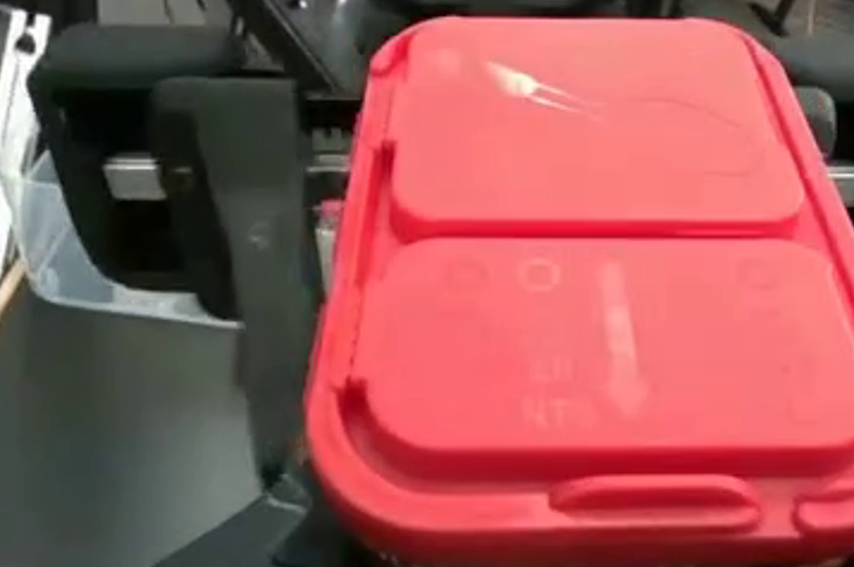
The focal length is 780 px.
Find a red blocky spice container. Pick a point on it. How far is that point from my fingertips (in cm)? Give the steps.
Where the fingertips would meet: pixel (581, 419), depth ≈ 10.9 cm
Red blocky spice container: pixel (621, 420), depth ≈ 5.5 cm
Forward = object depth - fingertip depth = 5.5 - 10.9 = -5.4 cm
Right of the fingertips ≈ -0.2 cm
Down from the fingertips ≈ -0.9 cm
Distance = √(forward² + right² + down²) = √((-5.4)² + (-0.2)² + (-0.9)²) = 5.5 cm
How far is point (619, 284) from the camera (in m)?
0.061
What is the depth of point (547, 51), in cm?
7.9
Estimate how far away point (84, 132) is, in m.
0.158
